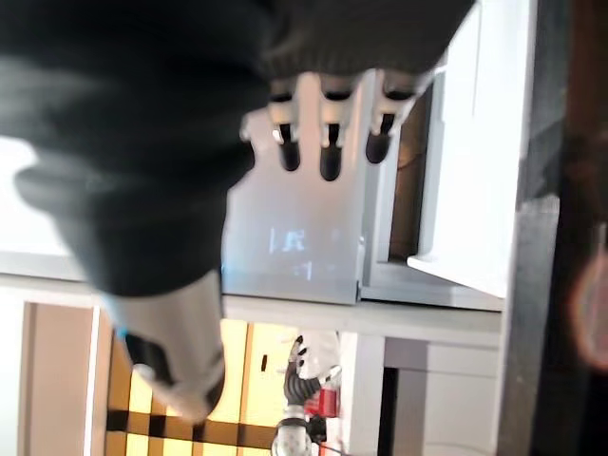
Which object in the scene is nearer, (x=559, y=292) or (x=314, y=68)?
(x=314, y=68)

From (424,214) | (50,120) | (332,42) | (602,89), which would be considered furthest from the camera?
(424,214)

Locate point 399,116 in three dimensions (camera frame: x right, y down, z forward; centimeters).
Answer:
(5.0, -5.8, 13.7)

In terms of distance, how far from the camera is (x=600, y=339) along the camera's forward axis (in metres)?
0.12

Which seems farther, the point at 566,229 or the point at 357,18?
the point at 566,229

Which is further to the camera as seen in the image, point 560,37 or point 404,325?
point 404,325

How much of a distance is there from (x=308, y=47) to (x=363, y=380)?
17.27 inches

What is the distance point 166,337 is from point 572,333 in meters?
0.15

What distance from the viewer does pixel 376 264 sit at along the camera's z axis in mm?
567

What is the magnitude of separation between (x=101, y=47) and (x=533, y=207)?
0.16 meters

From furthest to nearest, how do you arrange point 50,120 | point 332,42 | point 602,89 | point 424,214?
1. point 424,214
2. point 602,89
3. point 332,42
4. point 50,120

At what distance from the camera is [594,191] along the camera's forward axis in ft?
0.38

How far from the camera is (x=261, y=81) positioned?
0.202 feet

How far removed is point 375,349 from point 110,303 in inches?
16.41

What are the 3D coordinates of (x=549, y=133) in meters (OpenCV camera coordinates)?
(0.108, -0.046, 0.125)

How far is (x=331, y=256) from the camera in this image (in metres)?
0.51

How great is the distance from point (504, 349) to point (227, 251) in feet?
1.38

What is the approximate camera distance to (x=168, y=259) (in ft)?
0.22

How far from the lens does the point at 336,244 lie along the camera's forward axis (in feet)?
1.67

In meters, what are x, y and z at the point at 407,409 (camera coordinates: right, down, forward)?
(0.171, 0.243, 0.439)

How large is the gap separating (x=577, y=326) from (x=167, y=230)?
15.4 cm

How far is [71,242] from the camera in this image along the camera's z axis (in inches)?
2.44

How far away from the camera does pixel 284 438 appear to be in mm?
466
